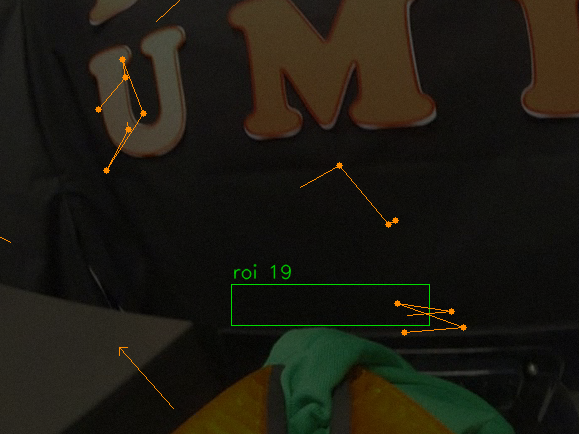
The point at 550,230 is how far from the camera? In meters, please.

0.665

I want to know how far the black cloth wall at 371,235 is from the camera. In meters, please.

0.805

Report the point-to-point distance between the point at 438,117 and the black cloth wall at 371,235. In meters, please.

0.294

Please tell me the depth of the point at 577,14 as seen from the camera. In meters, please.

0.529

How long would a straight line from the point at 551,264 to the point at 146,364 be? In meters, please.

0.730

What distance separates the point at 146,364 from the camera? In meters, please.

0.323

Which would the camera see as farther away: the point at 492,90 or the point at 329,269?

point at 329,269

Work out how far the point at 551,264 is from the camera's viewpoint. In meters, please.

0.682

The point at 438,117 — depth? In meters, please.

0.685

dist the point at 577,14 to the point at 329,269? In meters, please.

0.787

